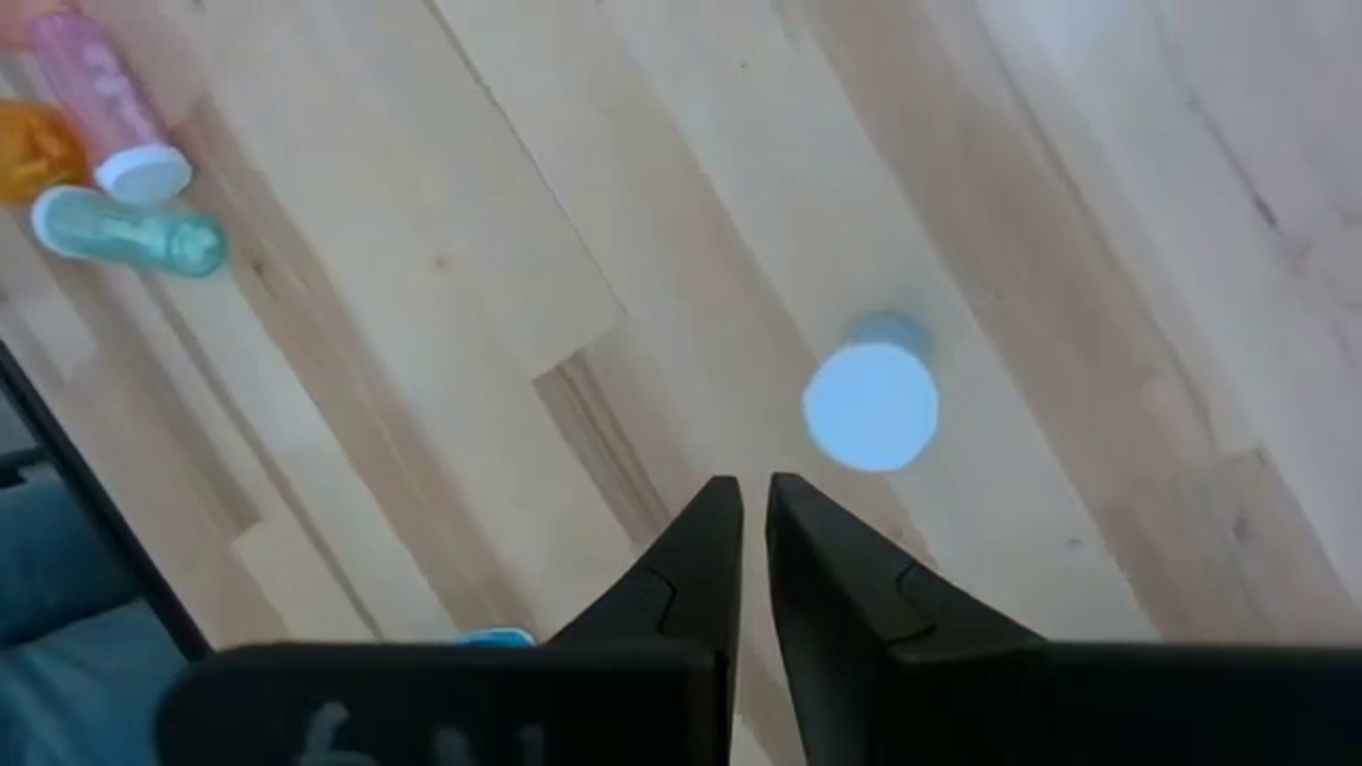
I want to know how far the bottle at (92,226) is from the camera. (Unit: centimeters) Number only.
25.3
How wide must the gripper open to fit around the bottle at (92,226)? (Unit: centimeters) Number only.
2.2
